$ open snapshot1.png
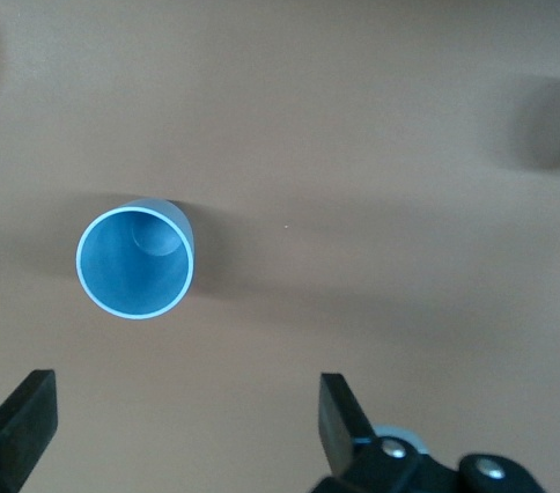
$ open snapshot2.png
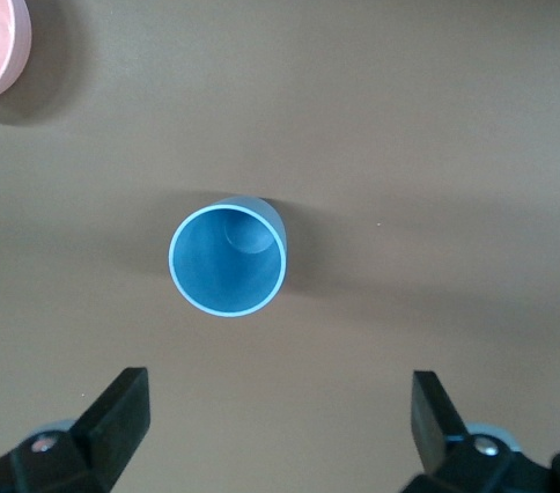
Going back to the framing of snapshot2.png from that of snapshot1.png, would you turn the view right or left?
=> left
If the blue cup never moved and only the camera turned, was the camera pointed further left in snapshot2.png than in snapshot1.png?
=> yes
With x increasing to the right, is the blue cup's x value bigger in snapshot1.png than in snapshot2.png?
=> no
